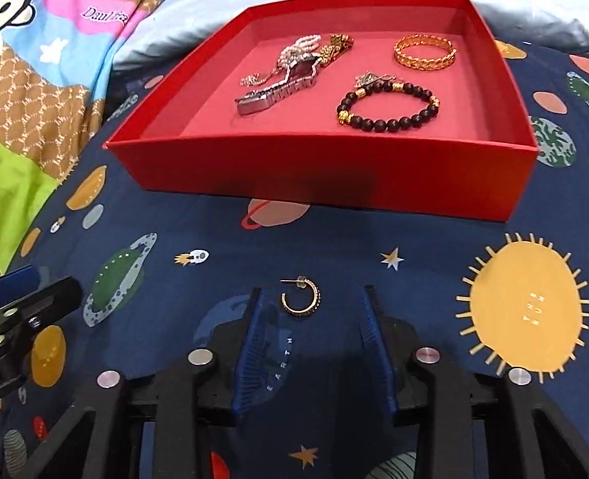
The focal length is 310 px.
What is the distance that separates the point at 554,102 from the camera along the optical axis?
16.3 cm

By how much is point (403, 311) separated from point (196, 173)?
0.436ft

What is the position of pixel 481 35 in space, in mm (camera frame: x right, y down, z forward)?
(136, -149, 164)

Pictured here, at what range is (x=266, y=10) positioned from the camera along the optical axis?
0.279 m

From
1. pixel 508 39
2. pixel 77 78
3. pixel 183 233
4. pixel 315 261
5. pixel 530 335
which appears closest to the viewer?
pixel 530 335

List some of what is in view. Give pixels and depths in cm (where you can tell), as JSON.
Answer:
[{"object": "silver watch", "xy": [278, 93], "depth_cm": 22.7}, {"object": "gold bangle", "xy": [425, 52]}, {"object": "small gold hoop earring", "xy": [301, 298]}, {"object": "red tray", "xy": [326, 171], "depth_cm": 13.9}, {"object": "cartoon-monkey blanket", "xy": [8, 7]}, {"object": "dark bead bracelet", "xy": [390, 111]}]

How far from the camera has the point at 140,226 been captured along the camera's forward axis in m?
0.195

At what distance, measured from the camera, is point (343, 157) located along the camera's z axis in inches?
5.02

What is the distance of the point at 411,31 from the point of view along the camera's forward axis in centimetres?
25.1

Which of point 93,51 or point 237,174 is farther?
point 93,51

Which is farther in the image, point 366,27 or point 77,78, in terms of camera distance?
point 77,78

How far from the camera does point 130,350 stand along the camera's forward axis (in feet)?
0.488

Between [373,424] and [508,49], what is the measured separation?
1.083ft

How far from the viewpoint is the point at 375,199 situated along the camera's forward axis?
147 millimetres

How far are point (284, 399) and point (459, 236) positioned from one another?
0.355 ft

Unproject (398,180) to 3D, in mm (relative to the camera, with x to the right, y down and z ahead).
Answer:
(45, -25, 130)

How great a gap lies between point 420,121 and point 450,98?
0.043m

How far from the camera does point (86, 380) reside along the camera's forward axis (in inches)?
5.67
